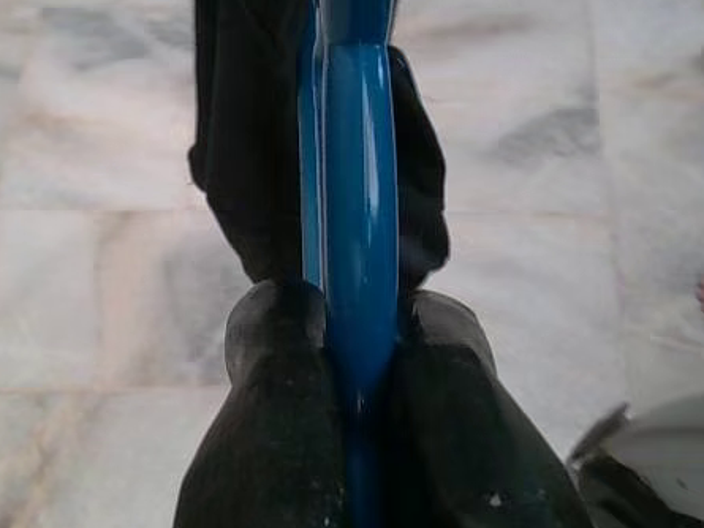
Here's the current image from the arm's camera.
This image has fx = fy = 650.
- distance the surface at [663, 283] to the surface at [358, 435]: 91.1 cm
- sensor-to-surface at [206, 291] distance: 82.9 cm
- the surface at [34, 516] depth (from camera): 71.3 cm
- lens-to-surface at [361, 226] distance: 8.0 cm
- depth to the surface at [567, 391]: 82.0 cm
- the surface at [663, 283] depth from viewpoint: 88.8 cm
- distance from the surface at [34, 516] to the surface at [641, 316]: 79.7 cm
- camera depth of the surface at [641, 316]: 86.7 cm
